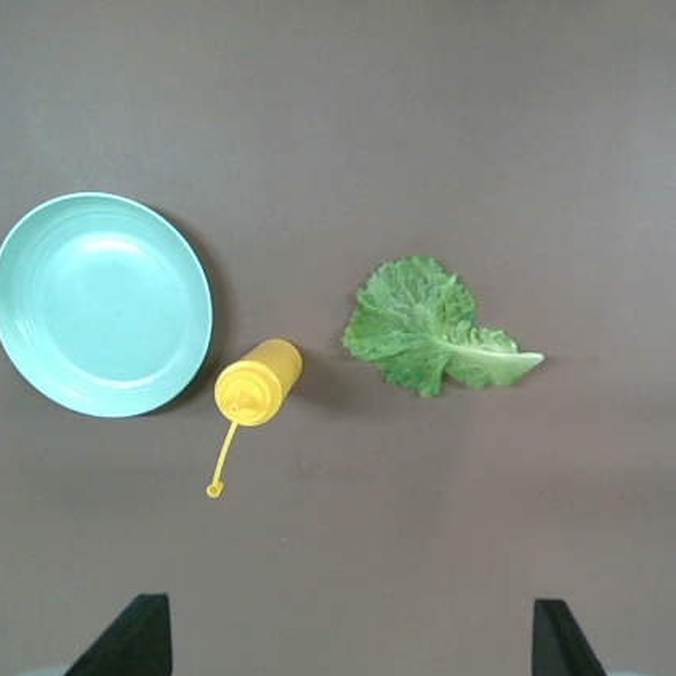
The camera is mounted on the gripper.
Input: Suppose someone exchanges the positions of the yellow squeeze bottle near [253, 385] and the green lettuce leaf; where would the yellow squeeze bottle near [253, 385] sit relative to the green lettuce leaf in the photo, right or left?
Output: right
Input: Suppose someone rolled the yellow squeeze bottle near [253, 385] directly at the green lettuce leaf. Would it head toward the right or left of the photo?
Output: right
